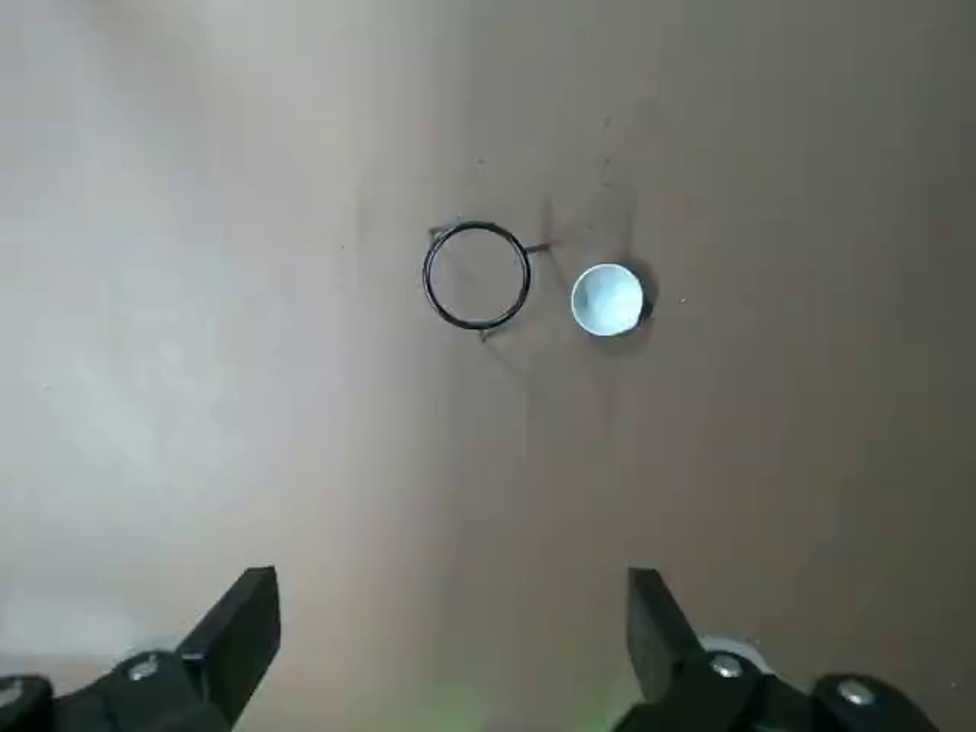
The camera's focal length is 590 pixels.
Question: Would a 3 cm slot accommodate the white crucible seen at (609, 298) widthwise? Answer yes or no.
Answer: no

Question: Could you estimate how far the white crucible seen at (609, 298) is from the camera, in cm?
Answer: 56.3 cm

